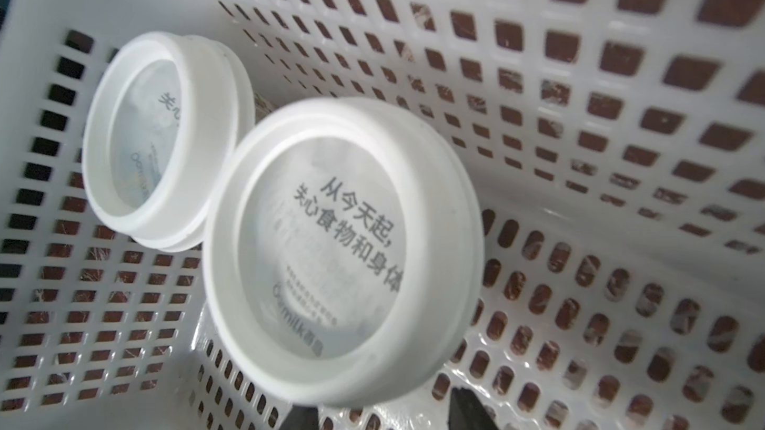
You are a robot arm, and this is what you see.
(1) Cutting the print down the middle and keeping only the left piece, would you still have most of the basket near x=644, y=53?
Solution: No.
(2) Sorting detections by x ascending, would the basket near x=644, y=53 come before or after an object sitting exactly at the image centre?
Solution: After.
